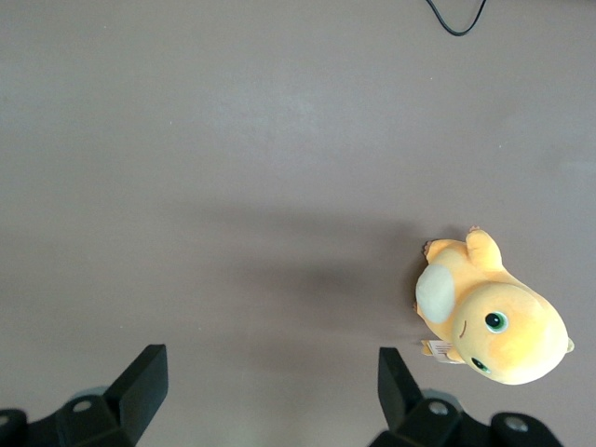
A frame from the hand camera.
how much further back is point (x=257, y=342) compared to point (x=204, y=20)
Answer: roughly 9.4cm
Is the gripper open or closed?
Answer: The gripper is open.
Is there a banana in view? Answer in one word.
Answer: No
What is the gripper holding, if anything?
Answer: The gripper isn't holding anything.
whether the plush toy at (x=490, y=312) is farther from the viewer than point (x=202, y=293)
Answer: no
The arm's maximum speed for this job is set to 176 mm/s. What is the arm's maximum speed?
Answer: The arm's maximum speed is 176 mm/s.
